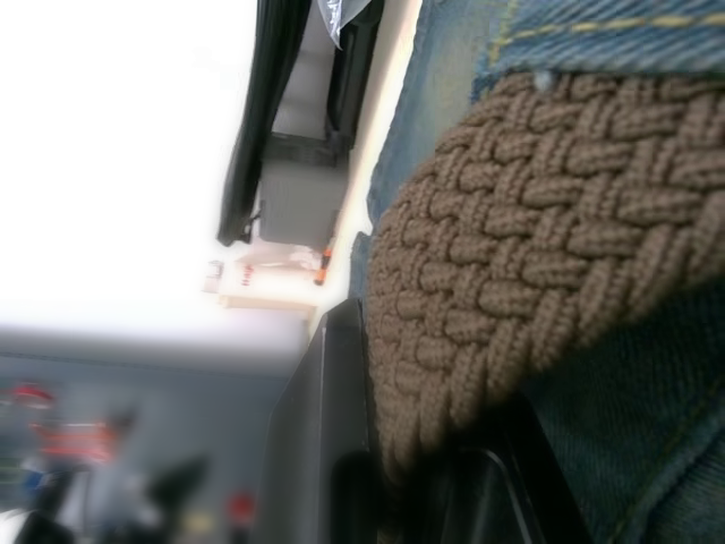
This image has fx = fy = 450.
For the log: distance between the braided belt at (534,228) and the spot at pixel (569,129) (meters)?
0.014 metres
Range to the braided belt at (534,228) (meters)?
0.055 metres
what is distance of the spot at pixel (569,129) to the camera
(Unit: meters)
0.056 metres
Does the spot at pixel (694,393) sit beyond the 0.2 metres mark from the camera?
No
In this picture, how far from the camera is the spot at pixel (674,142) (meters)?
0.053 metres
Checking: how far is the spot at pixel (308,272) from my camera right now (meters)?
0.800 metres
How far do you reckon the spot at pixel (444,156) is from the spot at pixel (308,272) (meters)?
0.743 metres
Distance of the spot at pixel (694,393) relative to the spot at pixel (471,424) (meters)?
0.041 metres
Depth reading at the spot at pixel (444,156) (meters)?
0.066 metres
